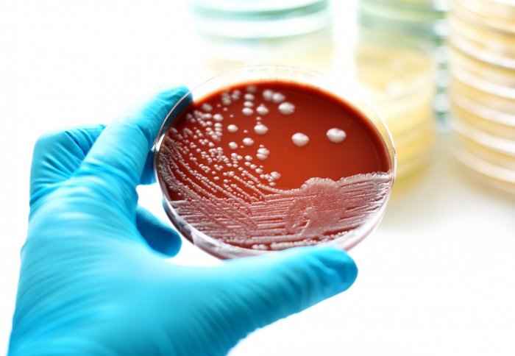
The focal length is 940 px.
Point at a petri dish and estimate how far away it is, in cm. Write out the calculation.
Position in the image: (274, 162)
Edge pixels: (154, 162), (395, 162)
Size in the image = 395 - 154 = 241 px
True size: about 9.1 cm
Distance = focal length * true size / size in the image = 940 * 9.1 / 241 = 35.5 cm
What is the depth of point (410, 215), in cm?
46.3
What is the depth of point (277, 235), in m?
0.33
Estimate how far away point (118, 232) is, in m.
0.34
